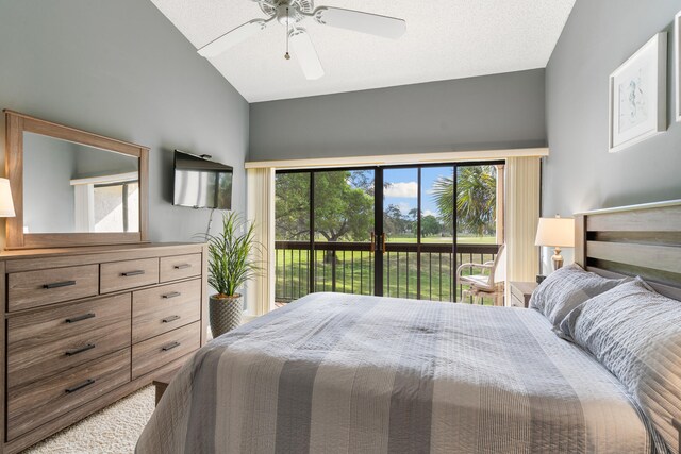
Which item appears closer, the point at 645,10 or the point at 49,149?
the point at 645,10

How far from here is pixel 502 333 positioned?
1554 mm

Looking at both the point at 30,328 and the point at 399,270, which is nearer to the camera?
the point at 30,328

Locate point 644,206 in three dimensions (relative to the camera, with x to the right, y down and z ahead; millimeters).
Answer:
(1436, -96, 1594)

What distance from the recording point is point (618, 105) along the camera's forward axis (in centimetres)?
201

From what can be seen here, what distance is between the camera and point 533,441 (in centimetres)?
91

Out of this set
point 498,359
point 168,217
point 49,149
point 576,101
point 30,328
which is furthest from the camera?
point 168,217

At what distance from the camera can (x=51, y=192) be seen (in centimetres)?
222

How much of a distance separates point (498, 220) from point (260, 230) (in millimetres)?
2989

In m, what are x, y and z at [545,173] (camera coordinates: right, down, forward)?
(2.13, -0.55, 3.50)

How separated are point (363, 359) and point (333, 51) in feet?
10.0

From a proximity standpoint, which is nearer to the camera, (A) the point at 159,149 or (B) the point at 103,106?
(B) the point at 103,106

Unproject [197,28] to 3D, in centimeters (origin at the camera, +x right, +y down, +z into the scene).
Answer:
(-135, -188, 318)

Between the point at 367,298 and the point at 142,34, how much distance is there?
2.93 meters

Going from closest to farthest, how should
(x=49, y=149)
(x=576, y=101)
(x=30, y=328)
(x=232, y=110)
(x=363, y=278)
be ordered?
(x=30, y=328)
(x=49, y=149)
(x=576, y=101)
(x=232, y=110)
(x=363, y=278)

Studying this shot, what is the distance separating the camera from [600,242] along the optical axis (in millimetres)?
2092

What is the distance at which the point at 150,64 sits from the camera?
9.84 ft

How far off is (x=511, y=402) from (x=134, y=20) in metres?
3.66

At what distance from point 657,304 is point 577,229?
1.35 m

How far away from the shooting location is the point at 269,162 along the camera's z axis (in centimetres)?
420

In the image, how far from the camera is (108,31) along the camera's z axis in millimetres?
2621

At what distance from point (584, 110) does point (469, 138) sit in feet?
3.92

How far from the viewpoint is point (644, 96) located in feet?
5.78
